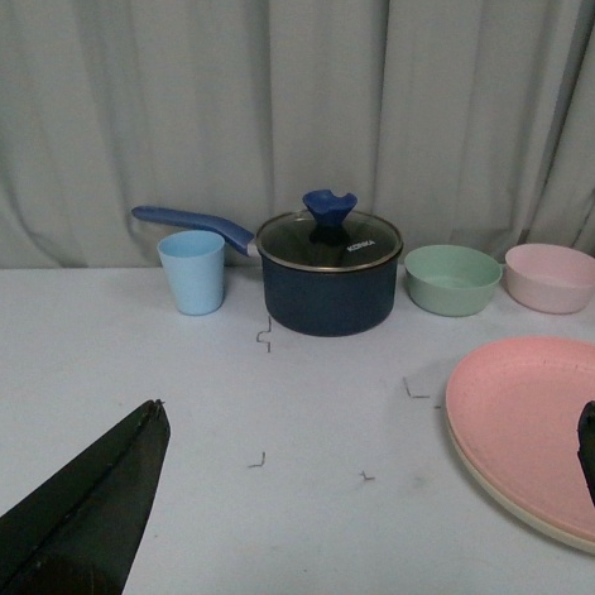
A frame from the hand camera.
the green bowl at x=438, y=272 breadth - 0.11 meters
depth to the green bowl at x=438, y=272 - 0.67 meters
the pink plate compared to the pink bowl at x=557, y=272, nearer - The pink plate
